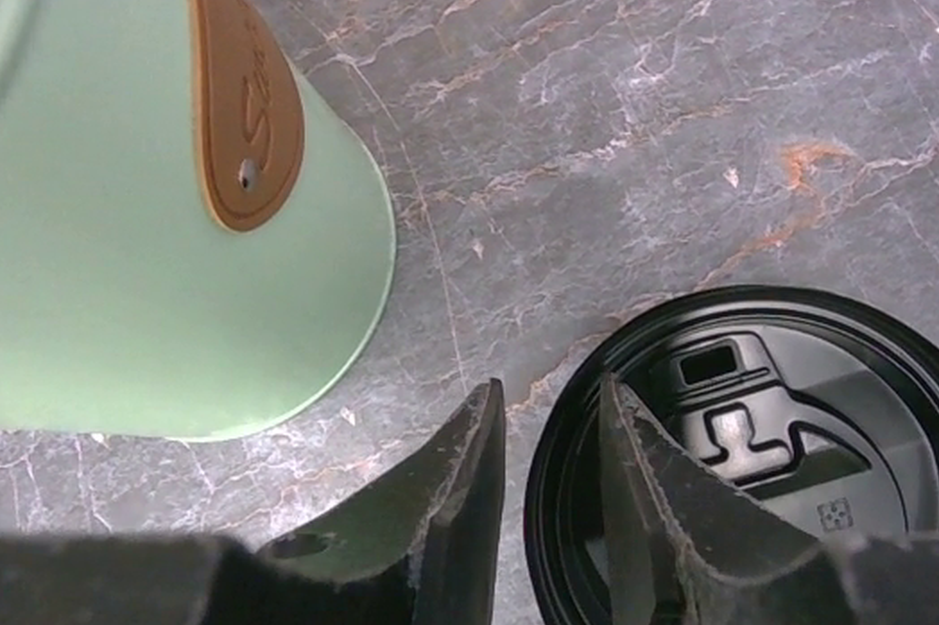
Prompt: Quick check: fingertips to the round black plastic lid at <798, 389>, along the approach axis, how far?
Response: About 11mm

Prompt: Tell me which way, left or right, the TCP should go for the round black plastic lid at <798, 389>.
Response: Right

